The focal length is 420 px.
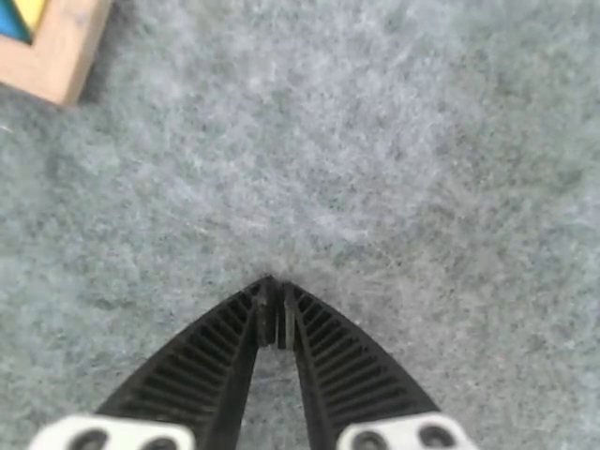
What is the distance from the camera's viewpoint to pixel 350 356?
9.5cm

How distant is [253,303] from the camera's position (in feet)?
0.357

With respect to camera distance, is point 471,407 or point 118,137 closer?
point 118,137

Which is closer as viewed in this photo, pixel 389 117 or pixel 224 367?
pixel 224 367

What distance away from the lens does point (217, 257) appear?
11.5 cm

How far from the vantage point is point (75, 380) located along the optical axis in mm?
117

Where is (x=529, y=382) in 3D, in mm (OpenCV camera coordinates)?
(71, 51, 137)

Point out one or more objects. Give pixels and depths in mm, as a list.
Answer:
- tray (56, 56): 93 mm

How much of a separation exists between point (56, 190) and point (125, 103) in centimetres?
2.8

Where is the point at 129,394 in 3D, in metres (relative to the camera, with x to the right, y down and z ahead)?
(-0.034, 0.032, 0.080)

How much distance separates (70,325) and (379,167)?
0.308ft

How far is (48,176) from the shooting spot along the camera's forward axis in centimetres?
10.5

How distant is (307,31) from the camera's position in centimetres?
10.8

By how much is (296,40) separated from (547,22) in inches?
2.75

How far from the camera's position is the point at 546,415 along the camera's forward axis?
0.460 feet

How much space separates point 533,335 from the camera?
134 millimetres

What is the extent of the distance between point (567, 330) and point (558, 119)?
0.217 feet

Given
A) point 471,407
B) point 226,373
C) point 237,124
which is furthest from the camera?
point 471,407
